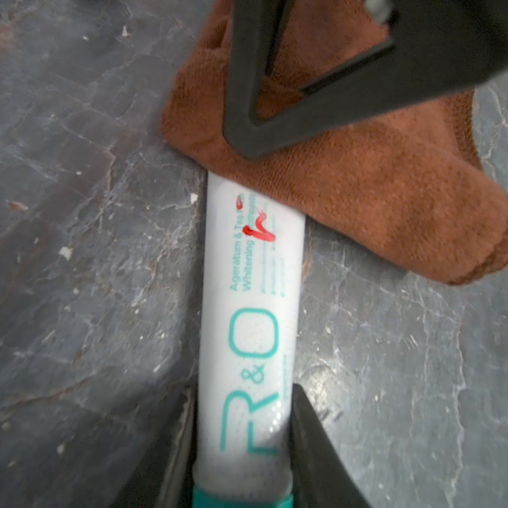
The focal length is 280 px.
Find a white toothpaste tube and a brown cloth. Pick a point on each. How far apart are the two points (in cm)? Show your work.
White toothpaste tube: at (247, 308), depth: about 9.0 cm
Brown cloth: at (357, 189), depth: about 10.5 cm
Gap across the image: about 5.6 cm
Depth gap = 10.5 - 9.0 = 1.5 cm
Total distance = sqrt(gap across the image^2 + depth gap^2) = sqrt(5.6^2 + 1.5^2) = 5.8 cm
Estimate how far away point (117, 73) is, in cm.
13.4
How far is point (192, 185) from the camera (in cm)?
12.4
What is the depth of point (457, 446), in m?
0.11
